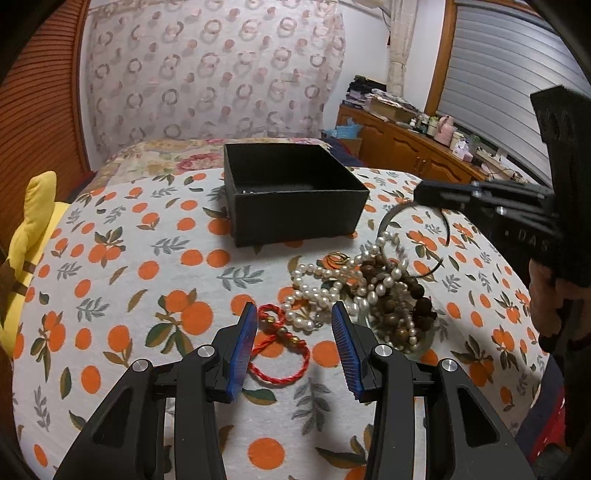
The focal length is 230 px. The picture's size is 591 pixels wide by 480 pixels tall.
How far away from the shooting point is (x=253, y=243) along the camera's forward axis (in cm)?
20.6

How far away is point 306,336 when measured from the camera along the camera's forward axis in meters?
0.154

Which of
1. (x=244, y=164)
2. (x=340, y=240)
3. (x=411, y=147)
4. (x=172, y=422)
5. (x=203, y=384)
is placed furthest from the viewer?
(x=411, y=147)

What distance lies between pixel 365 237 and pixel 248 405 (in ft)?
0.667

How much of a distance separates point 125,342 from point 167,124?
204.2 centimetres

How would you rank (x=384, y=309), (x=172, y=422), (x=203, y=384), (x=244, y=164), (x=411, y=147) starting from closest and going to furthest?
(x=203, y=384) → (x=172, y=422) → (x=384, y=309) → (x=244, y=164) → (x=411, y=147)

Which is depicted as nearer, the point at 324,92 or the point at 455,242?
the point at 455,242

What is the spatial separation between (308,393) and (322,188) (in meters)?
0.243

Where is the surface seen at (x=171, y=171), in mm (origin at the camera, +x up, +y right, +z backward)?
(358, -552, -866)

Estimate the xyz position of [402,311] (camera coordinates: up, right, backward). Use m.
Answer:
(-0.047, 0.083, -0.159)

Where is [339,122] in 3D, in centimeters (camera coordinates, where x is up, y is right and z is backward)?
(132.0, 44.9, -202.0)

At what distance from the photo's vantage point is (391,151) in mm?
1517

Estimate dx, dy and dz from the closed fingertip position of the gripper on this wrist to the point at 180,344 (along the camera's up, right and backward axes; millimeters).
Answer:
(-28, -78, 0)

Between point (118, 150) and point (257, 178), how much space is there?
206.7 centimetres

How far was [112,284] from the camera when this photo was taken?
14.9 cm

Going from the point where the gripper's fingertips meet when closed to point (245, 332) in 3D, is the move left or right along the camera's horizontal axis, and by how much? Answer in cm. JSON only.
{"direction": "left", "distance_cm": 2.2}

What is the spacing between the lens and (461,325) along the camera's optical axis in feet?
0.573

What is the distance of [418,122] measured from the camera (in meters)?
1.471

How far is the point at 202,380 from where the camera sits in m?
0.062

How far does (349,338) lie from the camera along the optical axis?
90 millimetres

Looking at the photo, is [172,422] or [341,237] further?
[341,237]

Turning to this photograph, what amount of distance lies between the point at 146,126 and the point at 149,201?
189.7 cm

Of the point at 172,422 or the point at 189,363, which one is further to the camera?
the point at 172,422

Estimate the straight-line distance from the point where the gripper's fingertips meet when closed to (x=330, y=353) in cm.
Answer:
4.6

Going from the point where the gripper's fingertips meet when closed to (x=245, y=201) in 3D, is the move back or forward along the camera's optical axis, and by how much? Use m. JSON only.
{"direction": "forward", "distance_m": 0.040}

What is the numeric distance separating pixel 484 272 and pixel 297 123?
2111 millimetres

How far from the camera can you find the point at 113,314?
131 mm
